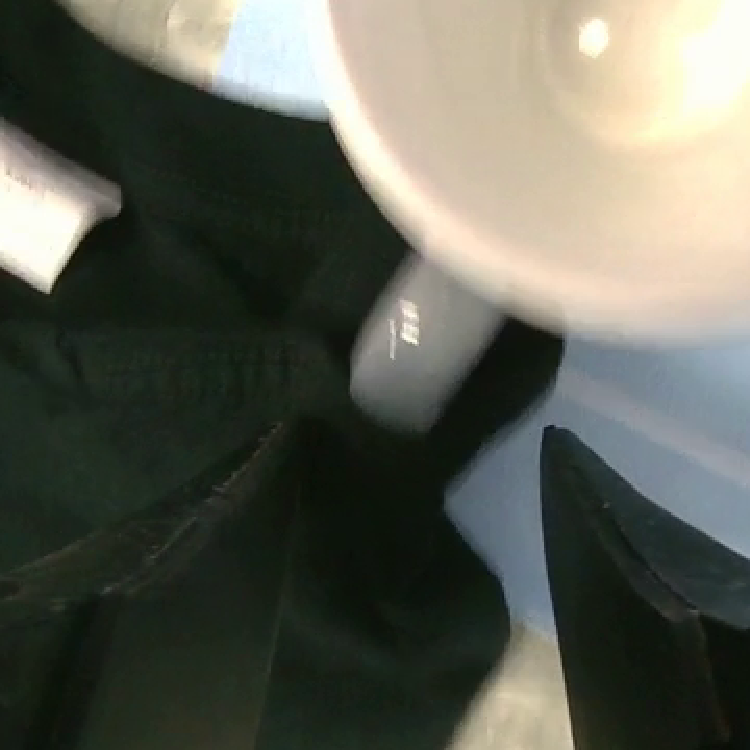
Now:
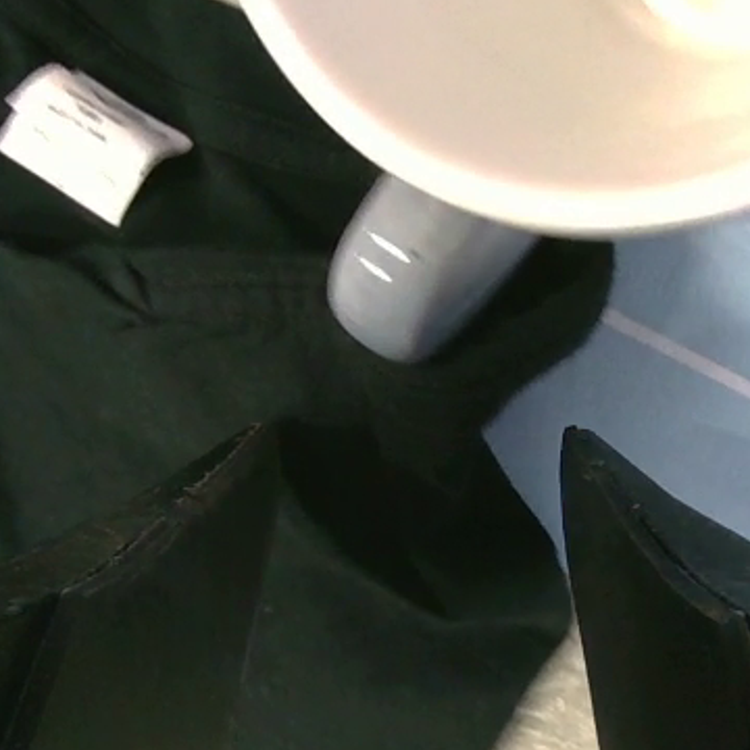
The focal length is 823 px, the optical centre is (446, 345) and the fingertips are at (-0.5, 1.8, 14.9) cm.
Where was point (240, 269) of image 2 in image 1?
[200, 346]
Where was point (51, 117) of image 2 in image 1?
out of view
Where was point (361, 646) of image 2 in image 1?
[308, 691]
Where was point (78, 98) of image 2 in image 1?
[6, 156]
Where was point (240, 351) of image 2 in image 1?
[193, 424]
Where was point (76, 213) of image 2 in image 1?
out of view
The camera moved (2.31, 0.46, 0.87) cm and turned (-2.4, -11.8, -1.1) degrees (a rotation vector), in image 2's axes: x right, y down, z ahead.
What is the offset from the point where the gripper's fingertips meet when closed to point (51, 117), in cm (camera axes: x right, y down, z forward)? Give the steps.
In image 1: out of view, so can't triangulate
Depth ≈ 16.8 cm
Right of the camera = (x - centre x) * depth / focal length = (51 - 446) * 16.8 / 823 = -8.1 cm
Down from the camera = (y - centre y) * depth / focal length = (117 - 345) * 16.8 / 823 = -4.7 cm
Offset = (right, down, depth) - fingertips = (-8.1, -4.7, 16.8) - (-0.5, 1.8, 14.9) = (-7.6, -6.5, 1.9) cm
Would the fingertips close on that exact spot? no
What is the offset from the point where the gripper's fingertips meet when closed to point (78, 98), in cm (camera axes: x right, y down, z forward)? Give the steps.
In image 1: (6, 156)
Lens distortion: small
Without the rotation = (6, 156) rotated by (2.4, 11.8, 1.1) degrees = (205, 130)
Disparity in x = 205 - 78 = 127 px
Pixels from centre = 205 - 446 = -241 px
Depth = (focal length * move right - pixels from centre * move ahead) / disparity = (823 * 2.31 - (-241) * 0.87) / 127 = (1901.13 - (-209.67)) / 127 = 2110.8 / 127 = 16.6 cm
Right of the camera = (x - centre x) * depth / focal length = (78 - 446) * 16.6 / 823 = -7.4 cm
Down from the camera = (y - centre y) * depth / focal length = (98 - 345) * 16.6 / 823 = -5.0 cm
Offset = (right, down, depth) - fingertips = (-7.4, -5.0, 16.6) - (-0.5, 1.8, 14.9) = (-6.9, -6.8, 1.7) cm
Would the fingertips close on that exact spot? no
